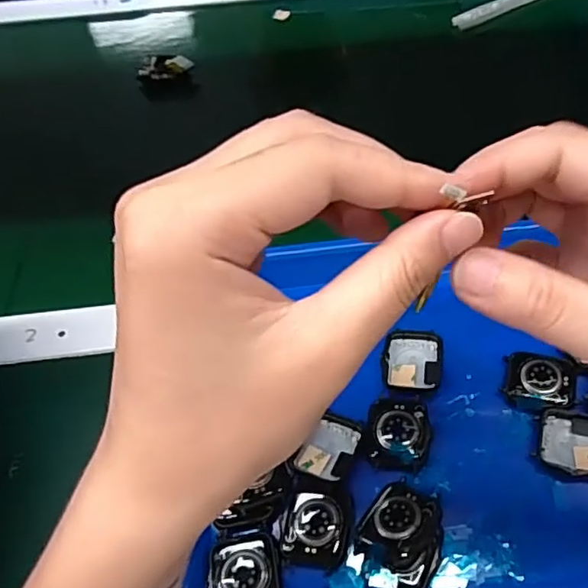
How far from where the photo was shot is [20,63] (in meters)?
1.558

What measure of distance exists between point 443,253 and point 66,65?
5.568ft

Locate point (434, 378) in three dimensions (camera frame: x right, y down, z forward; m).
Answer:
(0.090, 0.054, 0.355)

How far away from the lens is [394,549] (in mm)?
289

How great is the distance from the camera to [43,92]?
161.9cm

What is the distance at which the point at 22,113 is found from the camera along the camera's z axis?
5.234ft

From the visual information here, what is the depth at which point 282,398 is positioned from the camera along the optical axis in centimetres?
14.2

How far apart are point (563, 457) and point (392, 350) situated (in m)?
0.123

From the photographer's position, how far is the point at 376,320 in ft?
0.475

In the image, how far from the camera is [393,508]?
0.993 ft

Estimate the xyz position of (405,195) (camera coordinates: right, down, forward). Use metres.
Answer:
(0.029, -0.024, 0.146)

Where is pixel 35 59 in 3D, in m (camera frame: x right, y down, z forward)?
(-0.614, -0.565, 1.585)

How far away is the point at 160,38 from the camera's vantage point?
0.677 meters

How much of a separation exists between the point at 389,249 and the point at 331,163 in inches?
1.04

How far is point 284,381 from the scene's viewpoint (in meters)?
0.140

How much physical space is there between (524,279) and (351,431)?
21.3 cm

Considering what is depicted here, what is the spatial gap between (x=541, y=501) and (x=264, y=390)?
0.240m

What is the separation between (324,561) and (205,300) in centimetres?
22.7
